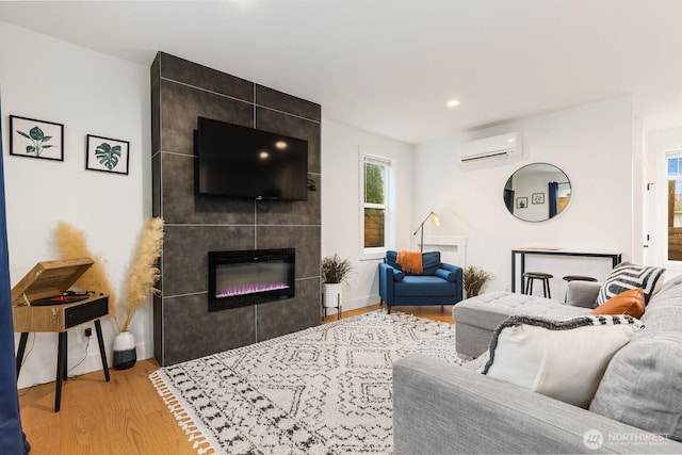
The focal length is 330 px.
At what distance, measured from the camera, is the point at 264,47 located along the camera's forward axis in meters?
2.64

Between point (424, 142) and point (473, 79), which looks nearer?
point (473, 79)

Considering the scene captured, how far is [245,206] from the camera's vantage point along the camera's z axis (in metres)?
3.22

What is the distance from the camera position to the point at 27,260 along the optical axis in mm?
2375

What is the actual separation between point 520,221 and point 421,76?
8.29 ft

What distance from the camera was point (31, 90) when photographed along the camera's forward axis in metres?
2.41

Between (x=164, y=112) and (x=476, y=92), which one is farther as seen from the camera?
(x=476, y=92)

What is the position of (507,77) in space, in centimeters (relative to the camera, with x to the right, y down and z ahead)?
(159, -143, 317)

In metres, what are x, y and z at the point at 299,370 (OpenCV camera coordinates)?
(-0.32, 1.11, 2.59)

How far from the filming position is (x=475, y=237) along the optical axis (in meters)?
4.91

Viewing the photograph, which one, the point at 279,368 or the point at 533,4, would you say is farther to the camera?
the point at 279,368

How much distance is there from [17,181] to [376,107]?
333 cm

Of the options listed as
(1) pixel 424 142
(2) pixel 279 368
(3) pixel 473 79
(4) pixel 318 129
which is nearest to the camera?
(2) pixel 279 368

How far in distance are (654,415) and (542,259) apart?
397 cm

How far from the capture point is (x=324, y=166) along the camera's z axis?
14.4 feet

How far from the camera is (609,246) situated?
3785 mm

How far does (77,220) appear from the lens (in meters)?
2.57

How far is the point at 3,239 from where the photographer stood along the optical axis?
1369 mm

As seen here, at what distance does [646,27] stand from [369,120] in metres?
2.75

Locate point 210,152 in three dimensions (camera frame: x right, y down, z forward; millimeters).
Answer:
(-1126, -644, 2869)

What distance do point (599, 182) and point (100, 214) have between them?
509 centimetres

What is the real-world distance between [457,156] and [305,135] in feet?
8.44

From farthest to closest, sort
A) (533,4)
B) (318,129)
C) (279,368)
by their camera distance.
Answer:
1. (318,129)
2. (279,368)
3. (533,4)
